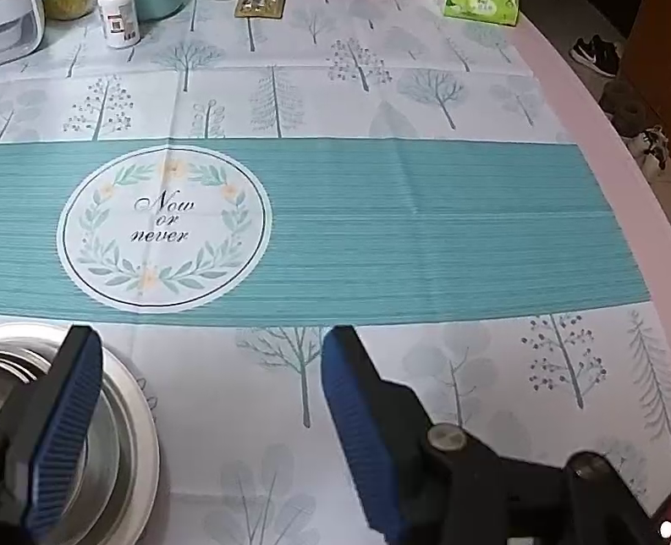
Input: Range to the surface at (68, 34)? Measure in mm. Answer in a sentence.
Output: Along the camera's viewing axis, the surface at (68, 34) is 640 millimetres out.
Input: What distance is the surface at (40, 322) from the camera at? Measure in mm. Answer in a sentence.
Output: The surface at (40, 322) has a depth from the camera of 382 millimetres.
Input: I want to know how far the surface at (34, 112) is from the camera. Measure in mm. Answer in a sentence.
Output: The range from the camera to the surface at (34, 112) is 531 millimetres.
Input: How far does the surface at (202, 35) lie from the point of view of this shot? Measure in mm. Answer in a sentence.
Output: The z-distance from the camera to the surface at (202, 35) is 657 millimetres.
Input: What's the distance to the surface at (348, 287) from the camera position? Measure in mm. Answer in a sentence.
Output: The surface at (348, 287) appears at a camera distance of 446 millimetres.
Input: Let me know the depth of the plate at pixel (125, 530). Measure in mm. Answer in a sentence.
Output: Looking through the camera, the plate at pixel (125, 530) is about 289 millimetres away.
